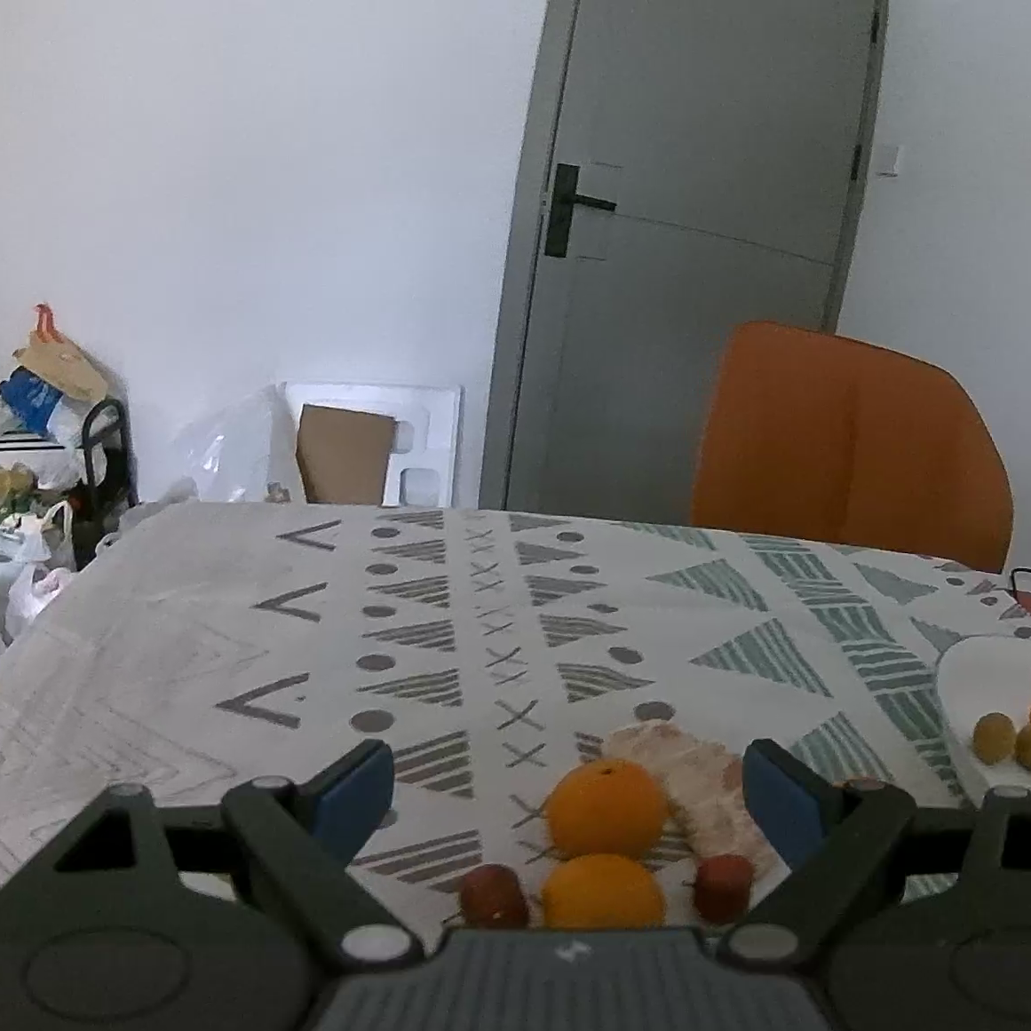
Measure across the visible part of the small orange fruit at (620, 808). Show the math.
Real span ≈ 4.4 cm
Opposite edges: (544, 807), (667, 809)
Apparent span = √((667 - 544)² + (809 - 807)²) = 123 px
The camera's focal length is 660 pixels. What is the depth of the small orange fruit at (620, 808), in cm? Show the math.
Distance from the camera = focal length · real span / apparent span = 660 · 4.4 / 123 = 23.6 cm
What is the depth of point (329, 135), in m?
1.224
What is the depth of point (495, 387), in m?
1.599
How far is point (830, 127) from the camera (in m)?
1.332
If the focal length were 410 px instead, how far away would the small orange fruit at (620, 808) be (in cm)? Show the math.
Distance from the camera = focal length · real span / apparent span = 410 · 4.4 / 123 = 14.7 cm
